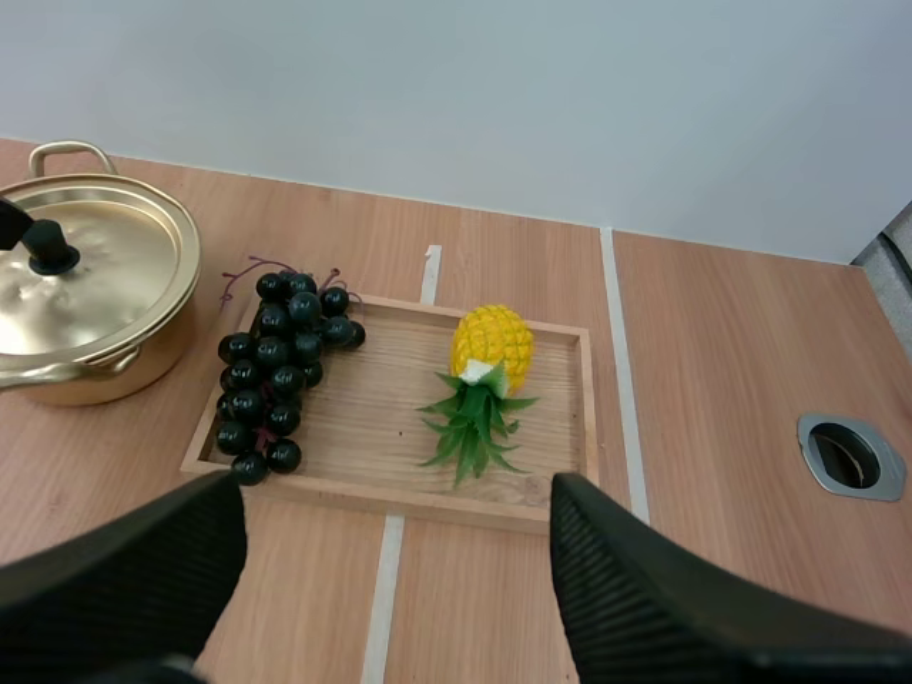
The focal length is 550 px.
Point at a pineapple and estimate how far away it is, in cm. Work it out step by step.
Position in the image: (492, 344)
Opposite edges: (473, 310), (480, 475)
Size in pixels = √((480 - 473)² + (475 - 310)²) = 165 px
True size ≈ 11.1 cm
Depth = focal length × true size / size in pixels = 550 × 11.1 / 165 = 37.0 cm
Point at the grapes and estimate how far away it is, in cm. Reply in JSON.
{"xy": [278, 372], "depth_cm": 33.7}
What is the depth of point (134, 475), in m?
0.35
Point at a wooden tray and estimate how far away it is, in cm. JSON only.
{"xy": [369, 442], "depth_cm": 37.1}
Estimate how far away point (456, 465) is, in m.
0.37
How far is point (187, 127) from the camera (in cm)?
49.0
